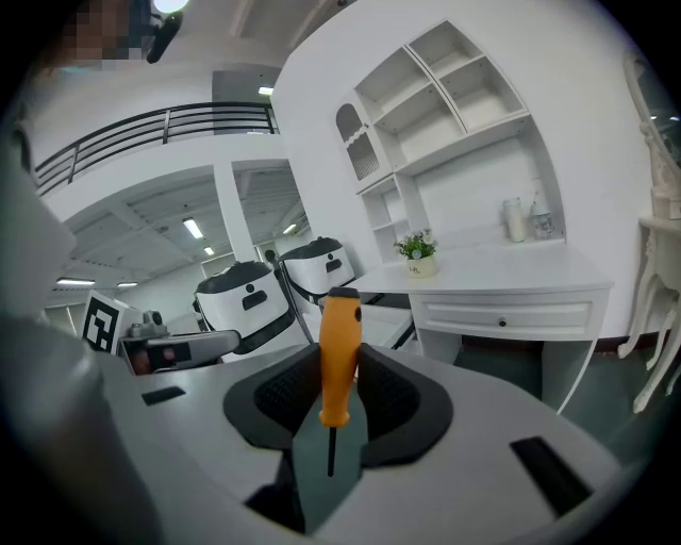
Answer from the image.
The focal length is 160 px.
Prompt: I'd like to know which is nearer the camera: the point at (276, 306) or the point at (221, 146).
Response: point at (276, 306)

Prompt: The point at (345, 204) is how far from the camera? I need it in m. Just the number.
Response: 1.43

Prompt: Depth to the point at (337, 225), please. I need it in m. Just the number.
Response: 1.61

Prompt: How far away does the point at (451, 213) sit from the point where this was shot? I need it in m. Just the number.
Response: 0.81

Prompt: Any idea how far the point at (451, 213) is from the point at (337, 225)? I need it in m. Just the number.
Response: 1.06

Prompt: Camera-to-point at (261, 304) range? I need it in m. Just the number.
Response: 0.93

Prompt: Under 1 m from the camera, the point at (306, 174)?
Response: no

Prompt: If you stretched a string from the point at (306, 174) straight to the point at (261, 304), how long would it be? I need it in m. Just the number.
Response: 1.55

